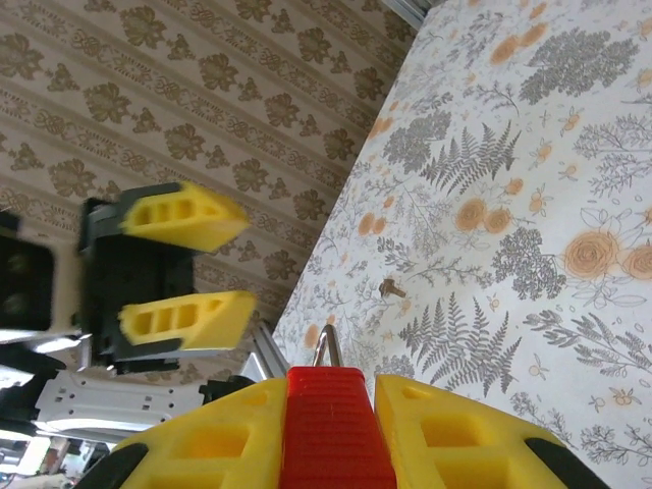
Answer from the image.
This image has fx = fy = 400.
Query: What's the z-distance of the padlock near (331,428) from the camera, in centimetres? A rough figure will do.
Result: 8 centimetres
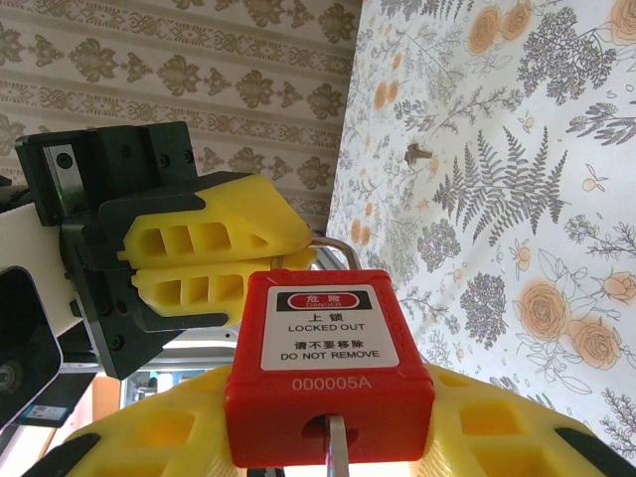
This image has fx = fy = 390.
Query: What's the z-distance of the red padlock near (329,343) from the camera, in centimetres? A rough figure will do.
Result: 8 centimetres
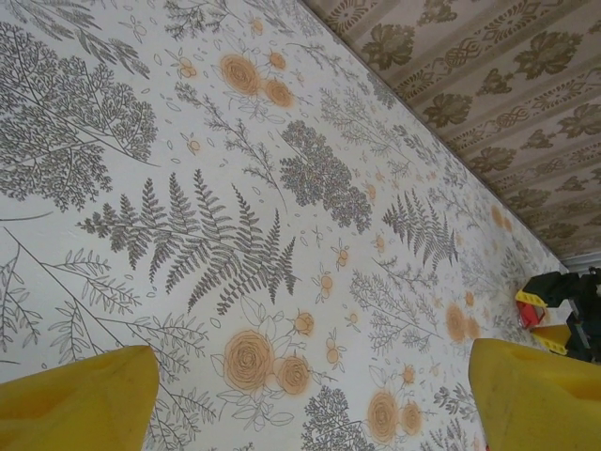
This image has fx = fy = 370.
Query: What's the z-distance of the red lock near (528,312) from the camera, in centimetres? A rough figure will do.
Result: 57 centimetres
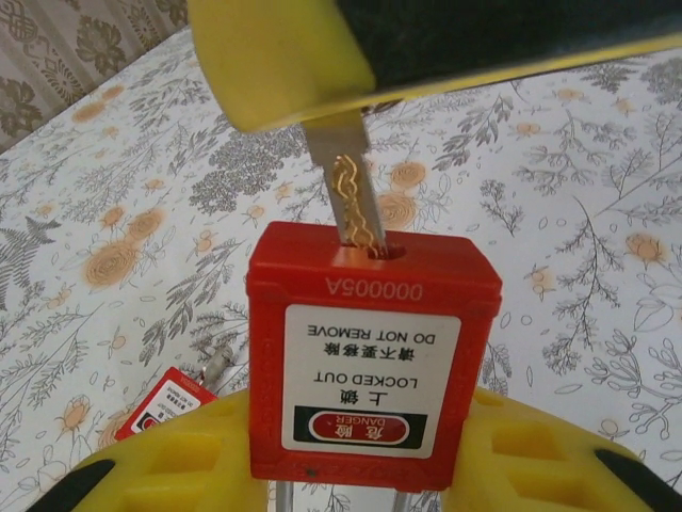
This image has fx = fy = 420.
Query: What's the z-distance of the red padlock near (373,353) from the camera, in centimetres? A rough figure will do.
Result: 7 centimetres
